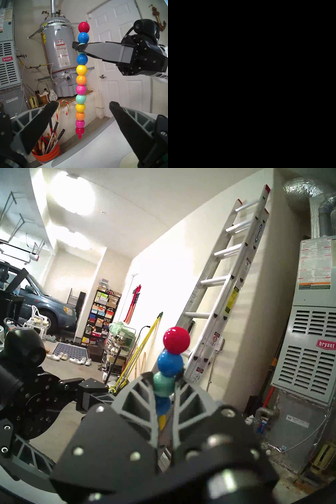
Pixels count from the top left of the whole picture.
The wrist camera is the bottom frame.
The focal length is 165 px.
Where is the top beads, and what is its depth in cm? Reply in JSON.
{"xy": [176, 341], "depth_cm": 9.4}
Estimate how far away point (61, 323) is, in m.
5.119
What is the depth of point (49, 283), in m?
5.668
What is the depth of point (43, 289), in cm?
563.7
